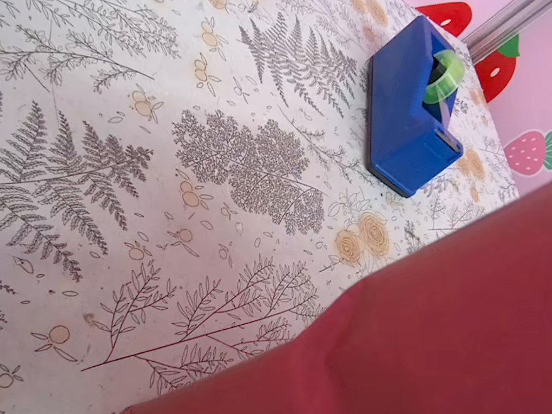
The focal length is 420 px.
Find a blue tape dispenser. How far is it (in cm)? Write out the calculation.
Location: (418, 70)
Edge pixels: (411, 195), (421, 16)
Apparent span = sqrt((421 - 411)^2 + (195 - 16)^2) = 179 px
Real span ≈ 16.5 cm
Distance = focal length * real span / apparent span = 420 * 16.5 / 179 = 38.7 cm
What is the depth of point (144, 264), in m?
0.233
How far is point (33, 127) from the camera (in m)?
0.219
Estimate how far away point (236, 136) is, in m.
0.306
